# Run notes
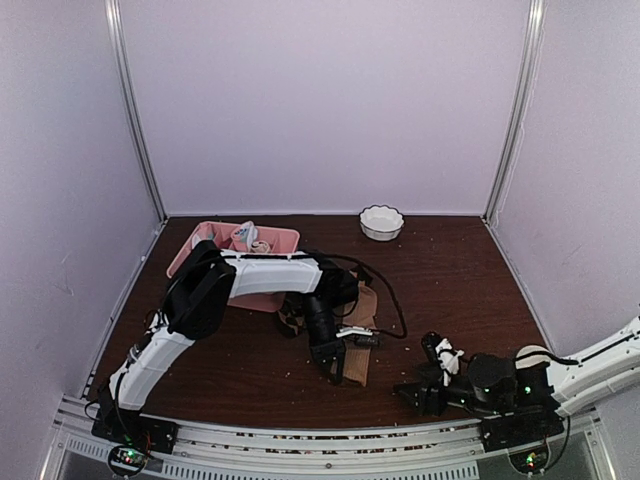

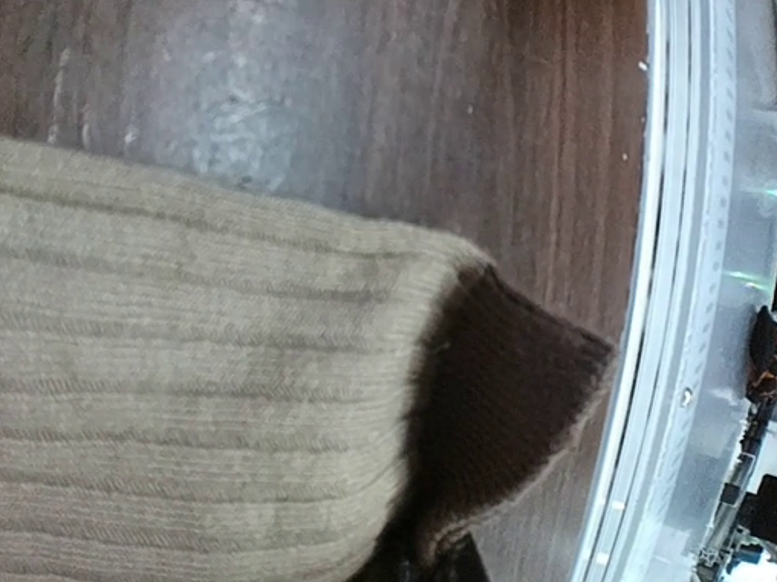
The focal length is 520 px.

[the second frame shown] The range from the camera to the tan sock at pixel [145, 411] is 2.0 inches.
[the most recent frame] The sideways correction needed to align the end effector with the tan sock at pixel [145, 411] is 1.3 inches left.
